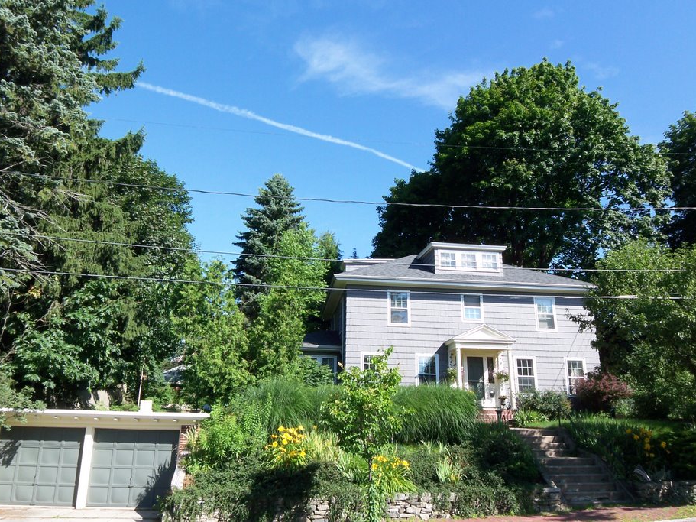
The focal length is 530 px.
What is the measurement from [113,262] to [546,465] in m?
15.1

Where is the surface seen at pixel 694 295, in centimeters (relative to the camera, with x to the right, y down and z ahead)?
(830, 83, 1256)

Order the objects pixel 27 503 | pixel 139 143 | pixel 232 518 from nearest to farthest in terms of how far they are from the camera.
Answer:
pixel 232 518 < pixel 27 503 < pixel 139 143

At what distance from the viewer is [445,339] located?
73.2 feet

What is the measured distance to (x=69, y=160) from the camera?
1816cm

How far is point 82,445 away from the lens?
15491 mm

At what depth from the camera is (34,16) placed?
1626 centimetres

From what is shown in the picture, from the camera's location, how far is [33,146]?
16226 millimetres

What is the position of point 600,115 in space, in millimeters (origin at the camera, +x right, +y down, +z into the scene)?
(14798, -8513, 30834)

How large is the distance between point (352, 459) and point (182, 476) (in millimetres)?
4874

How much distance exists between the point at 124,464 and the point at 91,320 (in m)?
4.51

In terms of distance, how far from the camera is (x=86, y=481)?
50.0 ft

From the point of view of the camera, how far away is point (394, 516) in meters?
12.6

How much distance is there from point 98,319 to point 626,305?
16.2 m

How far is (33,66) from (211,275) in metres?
9.13

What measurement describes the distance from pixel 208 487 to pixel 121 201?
43.0ft

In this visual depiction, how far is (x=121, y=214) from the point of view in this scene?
62.2 feet

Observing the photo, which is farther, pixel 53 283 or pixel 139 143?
pixel 139 143

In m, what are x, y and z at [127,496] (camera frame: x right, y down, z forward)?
(-6.30, 6.72, 15.23)

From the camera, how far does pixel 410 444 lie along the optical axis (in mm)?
15307

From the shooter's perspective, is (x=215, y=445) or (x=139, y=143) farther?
(x=139, y=143)

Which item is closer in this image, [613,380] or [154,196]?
[613,380]

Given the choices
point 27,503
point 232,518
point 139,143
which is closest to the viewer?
point 232,518
